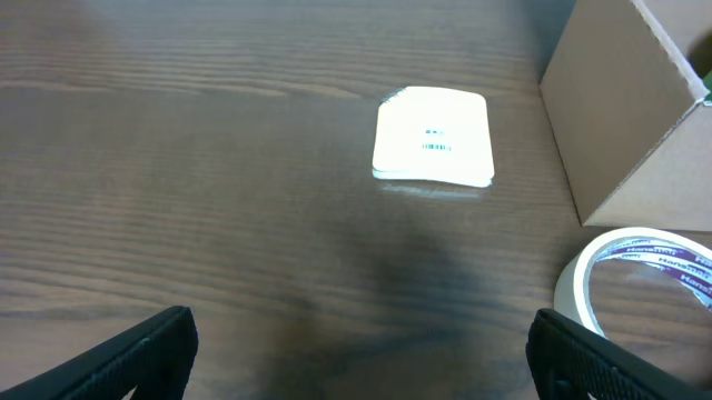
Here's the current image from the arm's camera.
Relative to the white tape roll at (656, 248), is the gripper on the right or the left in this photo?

Left.

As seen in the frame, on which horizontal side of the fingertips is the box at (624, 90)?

Right.

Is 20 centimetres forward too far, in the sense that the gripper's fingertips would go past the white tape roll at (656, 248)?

Yes.

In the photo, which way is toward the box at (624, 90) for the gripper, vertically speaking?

Up.

